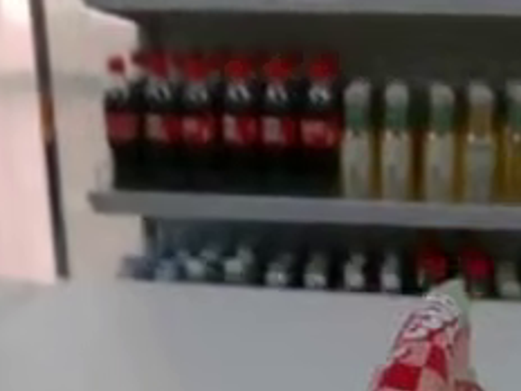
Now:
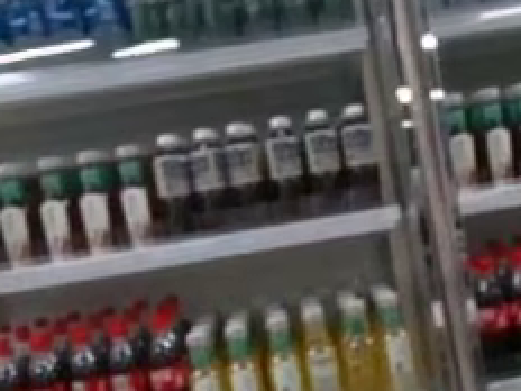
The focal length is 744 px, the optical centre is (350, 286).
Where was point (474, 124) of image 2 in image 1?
out of view
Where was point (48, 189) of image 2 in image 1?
out of view
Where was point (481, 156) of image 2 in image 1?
out of view
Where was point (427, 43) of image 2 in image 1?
out of view
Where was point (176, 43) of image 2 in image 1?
out of view
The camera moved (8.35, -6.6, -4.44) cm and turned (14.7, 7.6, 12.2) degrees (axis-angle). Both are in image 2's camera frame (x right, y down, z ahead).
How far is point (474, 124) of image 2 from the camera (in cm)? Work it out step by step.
Match in image 1: out of view, so can't triangulate
Estimated depth ≈ 140.8 cm
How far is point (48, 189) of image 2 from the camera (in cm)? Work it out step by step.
Match in image 1: out of view, so can't triangulate
Estimated depth ≈ 133.3 cm
